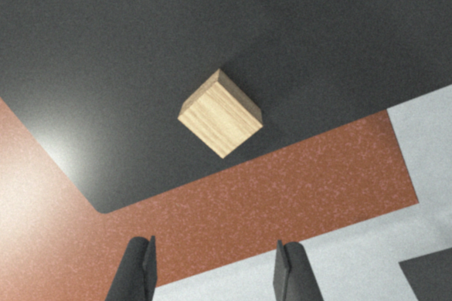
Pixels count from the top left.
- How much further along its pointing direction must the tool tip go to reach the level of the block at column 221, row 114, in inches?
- Approx. 8.2 inches.
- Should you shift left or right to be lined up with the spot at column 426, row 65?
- Right.
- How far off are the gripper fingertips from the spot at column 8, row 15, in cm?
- Approx. 35.0 centimetres.
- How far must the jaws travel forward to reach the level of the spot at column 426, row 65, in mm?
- Approx. 234 millimetres.
